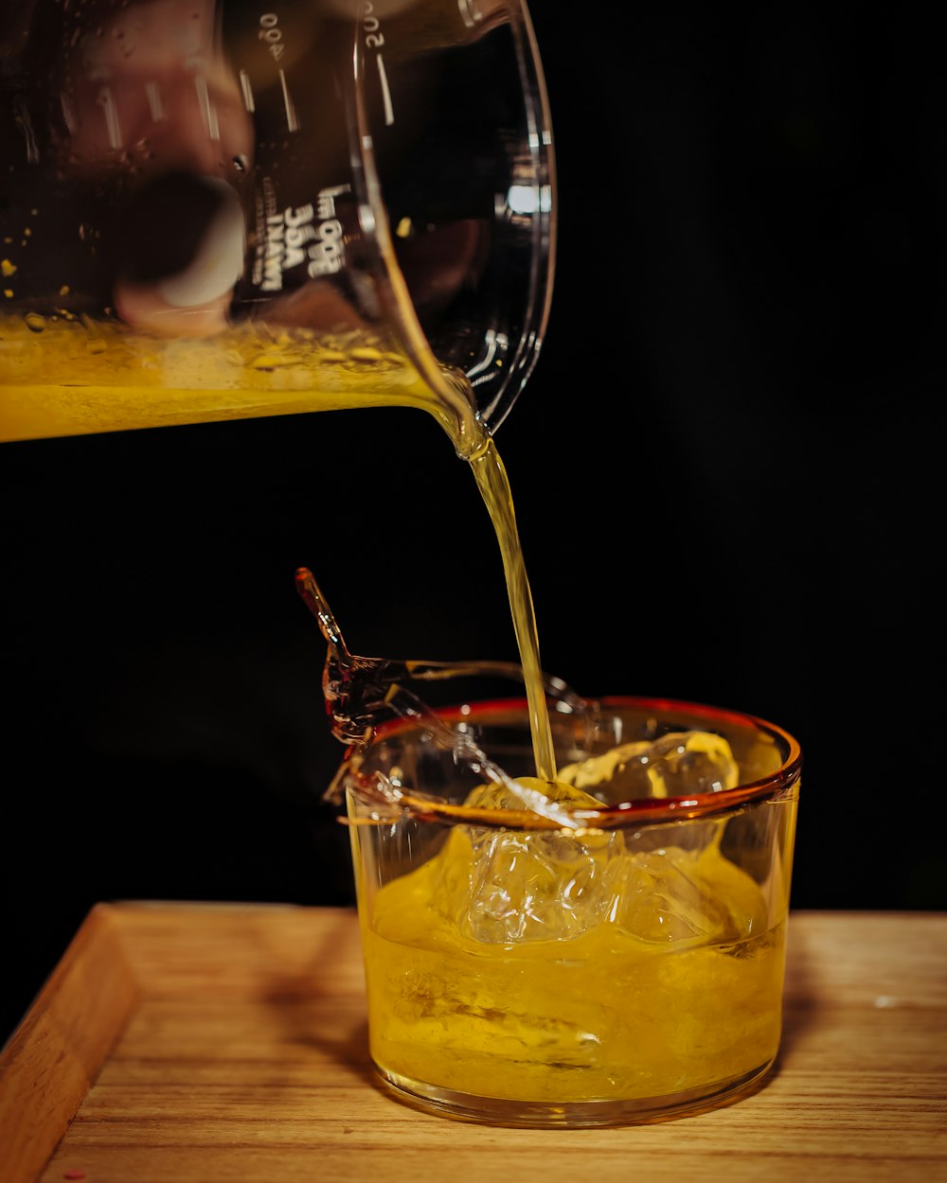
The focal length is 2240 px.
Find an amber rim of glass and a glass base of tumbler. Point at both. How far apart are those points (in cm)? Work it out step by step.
Amber rim of glass: at (602, 813), depth ≈ 41.5 cm
Glass base of tumbler: at (571, 1110), depth ≈ 43.0 cm
Difference across the image ≈ 5.9 cm
Depth difference = 43.0 - 41.5 = 1.5 cm
Distance = √(difference across the image² + depth difference²) = √(5.9² + 1.5²) = 6.1 cm
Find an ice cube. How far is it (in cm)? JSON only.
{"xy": [525, 872], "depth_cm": 43.6}
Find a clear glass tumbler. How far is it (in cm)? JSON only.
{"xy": [576, 911], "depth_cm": 43.2}
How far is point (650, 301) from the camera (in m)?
0.566
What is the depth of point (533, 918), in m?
0.431
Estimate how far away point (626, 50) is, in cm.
55.3
